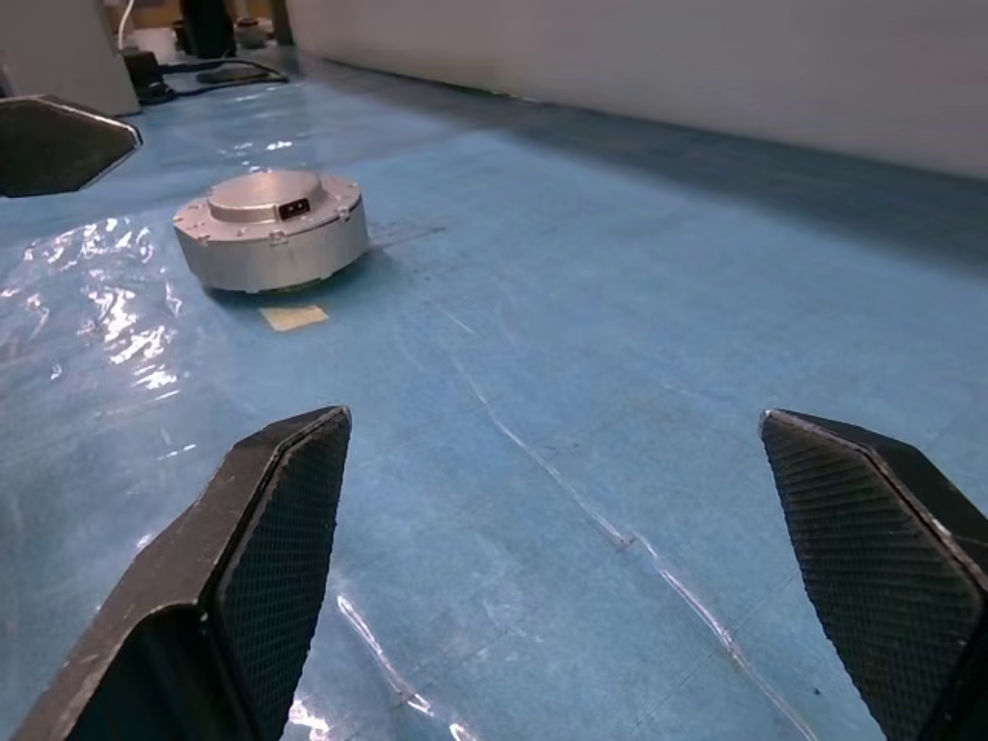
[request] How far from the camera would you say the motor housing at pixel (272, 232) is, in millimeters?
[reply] I'd say 287 millimeters.
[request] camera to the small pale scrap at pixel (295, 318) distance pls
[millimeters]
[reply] Close to 289 millimeters.
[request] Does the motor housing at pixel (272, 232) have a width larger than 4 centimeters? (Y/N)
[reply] Y
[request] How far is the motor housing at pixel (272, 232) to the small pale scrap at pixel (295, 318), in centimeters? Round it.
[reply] My estimate is 4 centimeters.
